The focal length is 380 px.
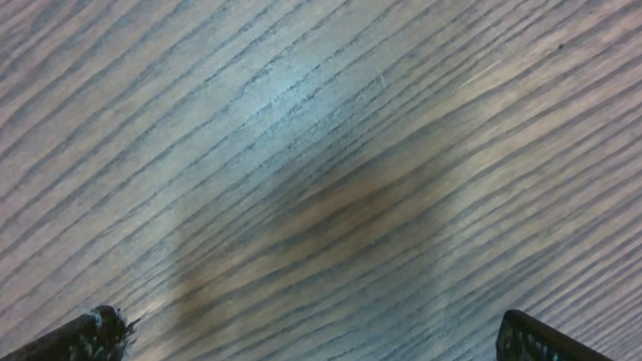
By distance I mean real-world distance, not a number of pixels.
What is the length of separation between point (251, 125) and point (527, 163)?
110 mm

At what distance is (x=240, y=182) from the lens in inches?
5.92

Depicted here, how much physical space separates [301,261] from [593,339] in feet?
0.405

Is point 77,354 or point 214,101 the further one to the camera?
point 214,101

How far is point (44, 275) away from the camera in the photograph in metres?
0.152

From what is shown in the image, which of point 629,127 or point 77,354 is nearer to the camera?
point 77,354

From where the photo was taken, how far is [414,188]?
15.0 centimetres

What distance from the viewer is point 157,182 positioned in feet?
0.493

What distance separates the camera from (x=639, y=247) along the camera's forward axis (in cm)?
15.1

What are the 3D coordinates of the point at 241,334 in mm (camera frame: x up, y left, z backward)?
(-63, 33, -153)

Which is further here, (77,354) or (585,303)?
(585,303)

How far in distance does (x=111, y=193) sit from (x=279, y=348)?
93 mm

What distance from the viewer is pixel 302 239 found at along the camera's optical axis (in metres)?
0.151

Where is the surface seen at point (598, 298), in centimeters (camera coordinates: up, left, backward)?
(-4.8, -11.2, -15.2)

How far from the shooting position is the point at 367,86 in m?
0.149

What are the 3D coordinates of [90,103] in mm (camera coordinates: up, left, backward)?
(31, 92, -149)

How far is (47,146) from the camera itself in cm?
15.0

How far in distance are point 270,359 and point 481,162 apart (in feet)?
0.383

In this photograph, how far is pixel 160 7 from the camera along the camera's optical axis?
0.484ft

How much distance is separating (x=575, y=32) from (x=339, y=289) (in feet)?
0.448

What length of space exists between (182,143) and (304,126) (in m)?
0.049
